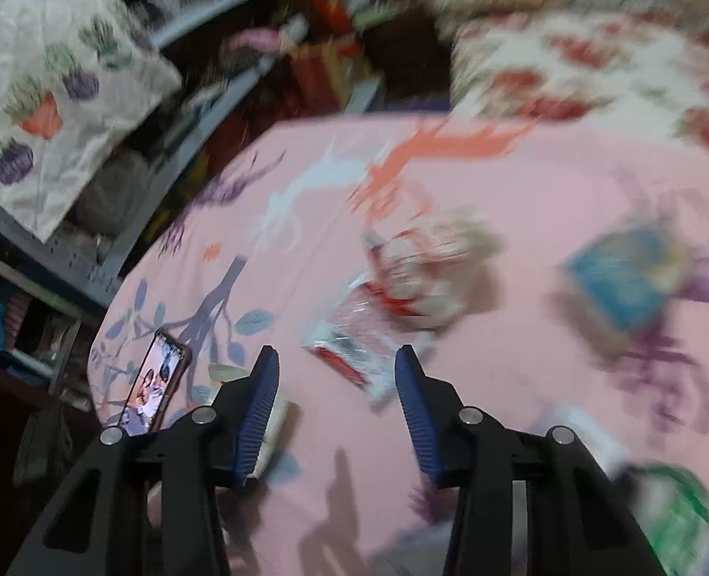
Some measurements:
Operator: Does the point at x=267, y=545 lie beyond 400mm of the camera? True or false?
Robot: False
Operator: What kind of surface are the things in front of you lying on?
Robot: A pink printed cloth
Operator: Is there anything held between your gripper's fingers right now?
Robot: No, they look open and empty
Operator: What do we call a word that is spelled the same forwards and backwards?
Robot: It is called a palindrome.
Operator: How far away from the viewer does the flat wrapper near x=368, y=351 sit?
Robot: 222mm
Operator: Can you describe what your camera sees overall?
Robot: Several packets and crumpled wrappers are scattered on a pink cloth printed with branches, leaves and other shapes, with a phone showing a lit screen near the left edge. Cluttered shelves and floral-patterned fabric are in the background. The picture is rather blurry, and two dark gripper fingers with blue tips reach in from the bottom.
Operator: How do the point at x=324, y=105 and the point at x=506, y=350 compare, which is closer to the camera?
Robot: The point at x=506, y=350
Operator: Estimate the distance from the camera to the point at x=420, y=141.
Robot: 343mm
